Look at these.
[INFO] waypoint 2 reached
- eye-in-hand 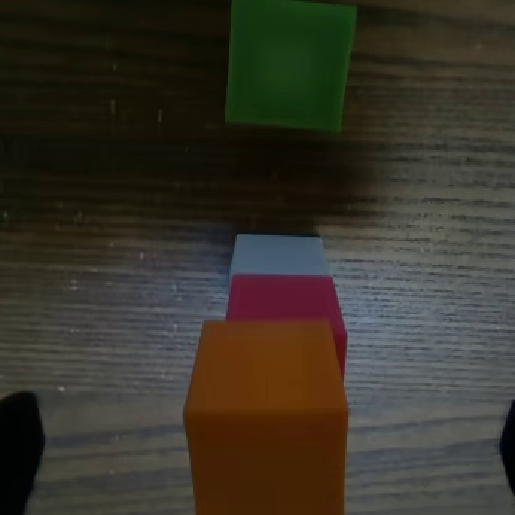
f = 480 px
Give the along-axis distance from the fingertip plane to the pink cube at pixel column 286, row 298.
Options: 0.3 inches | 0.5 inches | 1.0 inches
1.0 inches
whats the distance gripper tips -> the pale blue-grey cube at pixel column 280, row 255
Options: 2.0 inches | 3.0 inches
2.0 inches
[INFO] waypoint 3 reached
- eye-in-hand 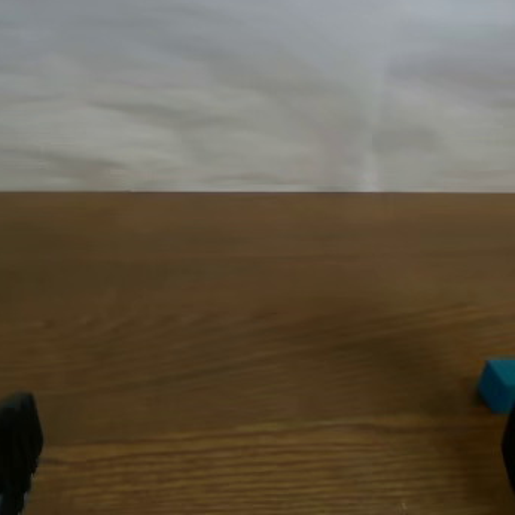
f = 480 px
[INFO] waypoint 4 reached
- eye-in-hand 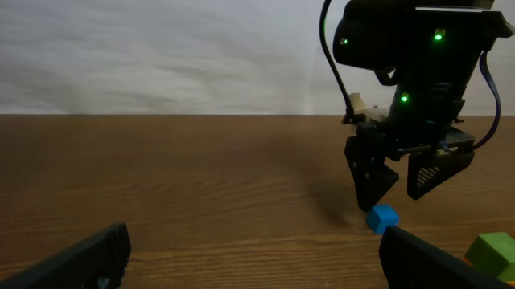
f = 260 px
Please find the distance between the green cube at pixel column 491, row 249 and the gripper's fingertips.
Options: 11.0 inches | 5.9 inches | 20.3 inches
11.0 inches
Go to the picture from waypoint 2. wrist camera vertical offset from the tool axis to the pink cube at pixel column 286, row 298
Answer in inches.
up by 0.5 inches
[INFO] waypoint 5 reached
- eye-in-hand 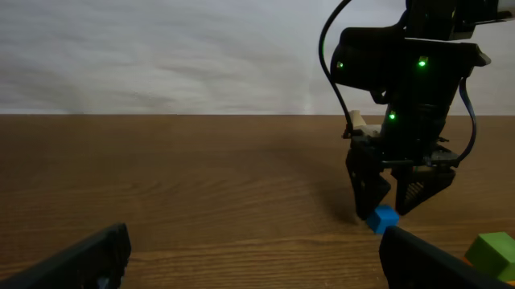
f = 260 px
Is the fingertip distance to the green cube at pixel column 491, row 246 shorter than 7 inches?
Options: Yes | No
No
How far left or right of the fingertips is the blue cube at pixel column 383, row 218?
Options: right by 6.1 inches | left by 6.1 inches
right by 6.1 inches
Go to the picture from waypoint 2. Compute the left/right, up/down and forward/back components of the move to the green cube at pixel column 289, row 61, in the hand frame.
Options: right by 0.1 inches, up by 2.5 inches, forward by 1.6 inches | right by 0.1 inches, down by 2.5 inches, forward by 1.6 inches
right by 0.1 inches, up by 2.5 inches, forward by 1.6 inches
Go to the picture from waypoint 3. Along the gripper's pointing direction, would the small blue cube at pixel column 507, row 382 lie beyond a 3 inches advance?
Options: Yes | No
Yes
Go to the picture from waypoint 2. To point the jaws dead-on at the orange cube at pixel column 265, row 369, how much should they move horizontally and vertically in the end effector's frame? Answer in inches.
left by 0.0 inches, up by 0.7 inches
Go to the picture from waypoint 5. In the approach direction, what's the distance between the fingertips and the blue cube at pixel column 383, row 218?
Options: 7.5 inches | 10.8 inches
7.5 inches
